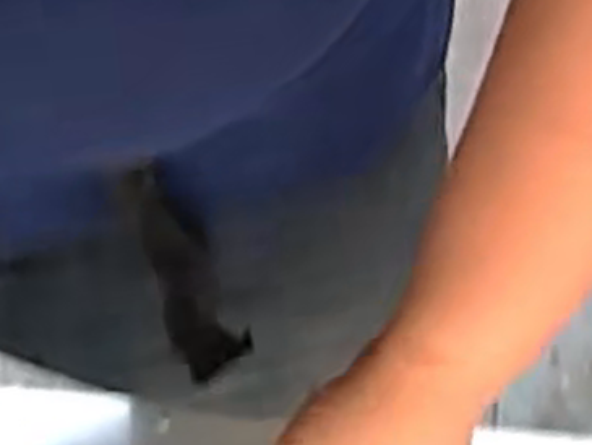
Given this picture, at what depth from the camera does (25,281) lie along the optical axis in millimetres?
533

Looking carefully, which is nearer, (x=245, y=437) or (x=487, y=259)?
(x=487, y=259)

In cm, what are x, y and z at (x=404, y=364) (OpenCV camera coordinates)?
(3.7, 4.8, 42.6)

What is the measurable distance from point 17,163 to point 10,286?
0.143 metres

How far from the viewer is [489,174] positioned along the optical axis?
41.2 cm

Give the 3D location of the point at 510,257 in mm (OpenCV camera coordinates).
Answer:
(68, 11, 402)

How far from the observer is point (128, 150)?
0.399m

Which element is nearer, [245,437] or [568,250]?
[568,250]

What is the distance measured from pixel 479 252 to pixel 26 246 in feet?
0.654

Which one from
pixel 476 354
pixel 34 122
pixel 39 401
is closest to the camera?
pixel 34 122

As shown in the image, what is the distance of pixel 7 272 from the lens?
53.0 centimetres

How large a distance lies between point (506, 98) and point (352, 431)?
0.122 metres

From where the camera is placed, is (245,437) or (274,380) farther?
(245,437)

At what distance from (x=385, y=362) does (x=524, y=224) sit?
2.79 inches

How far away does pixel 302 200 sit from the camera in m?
0.556

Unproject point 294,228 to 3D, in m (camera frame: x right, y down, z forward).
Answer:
(-0.001, 0.003, 0.562)

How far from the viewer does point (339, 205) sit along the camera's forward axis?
0.573 metres

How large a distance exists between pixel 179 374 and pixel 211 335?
70 millimetres

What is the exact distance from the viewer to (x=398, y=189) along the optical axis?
1.943 feet

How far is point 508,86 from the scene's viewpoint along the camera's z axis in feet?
1.342

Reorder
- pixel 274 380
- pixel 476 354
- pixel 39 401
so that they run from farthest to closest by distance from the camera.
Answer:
pixel 39 401 → pixel 274 380 → pixel 476 354

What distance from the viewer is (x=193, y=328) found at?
547 mm
